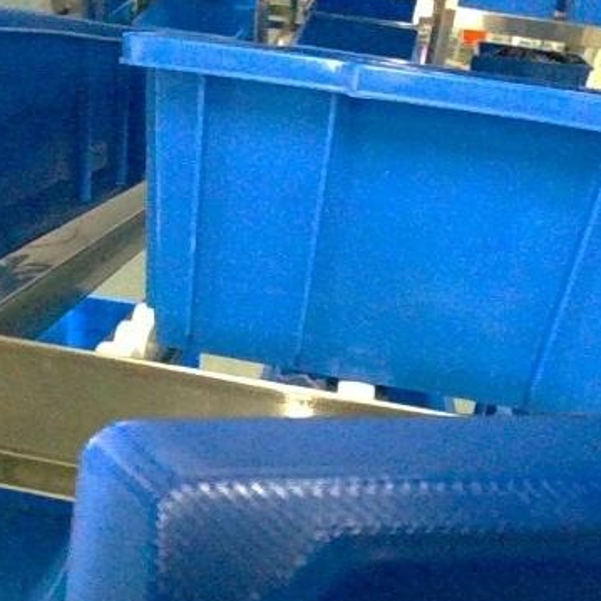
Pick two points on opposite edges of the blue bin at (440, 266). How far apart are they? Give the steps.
Physical span ≈ 17.0 cm
Edge pixels: (424, 391), (467, 74)
Apparent span = √((467 − 424)² + (391 − 74)²) = 320 px
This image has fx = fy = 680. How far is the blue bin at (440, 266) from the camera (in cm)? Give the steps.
Distance from the camera = focal length × physical span ÷ apparent span = 680 × 17.0 ÷ 320 = 36.1 cm
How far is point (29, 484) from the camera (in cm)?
38.0
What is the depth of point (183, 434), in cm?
7.6
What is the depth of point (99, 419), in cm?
36.0
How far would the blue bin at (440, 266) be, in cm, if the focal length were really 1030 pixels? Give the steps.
Distance from the camera = focal length × physical span ÷ apparent span = 1030 × 17.0 ÷ 320 = 54.7 cm
